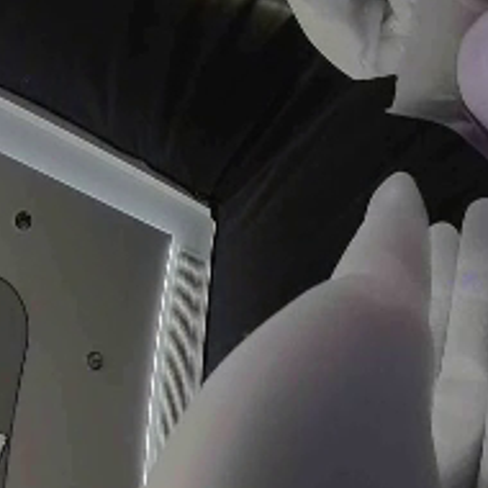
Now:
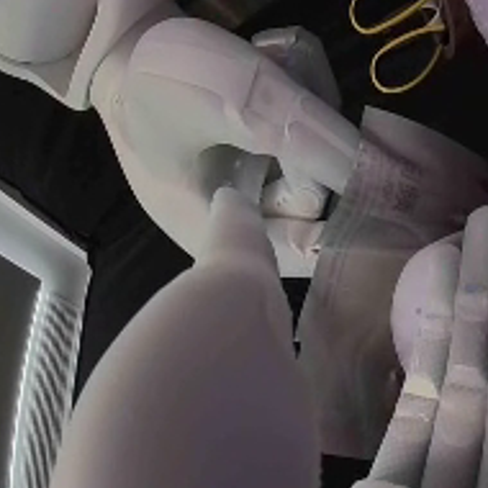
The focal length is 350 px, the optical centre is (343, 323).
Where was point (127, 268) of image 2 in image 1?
[246, 218]
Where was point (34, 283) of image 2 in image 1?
[165, 238]
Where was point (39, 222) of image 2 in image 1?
[164, 185]
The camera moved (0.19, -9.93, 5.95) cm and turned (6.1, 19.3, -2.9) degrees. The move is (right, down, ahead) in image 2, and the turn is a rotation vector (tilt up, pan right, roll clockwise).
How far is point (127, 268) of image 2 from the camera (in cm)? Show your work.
In image 1: (246, 218)
Lens distortion: too large to triangulate
Depth by eye ~ 123.5 cm
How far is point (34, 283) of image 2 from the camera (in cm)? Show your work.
In image 1: (165, 238)
Lens distortion: too large to triangulate
Depth by eye ~ 114.8 cm
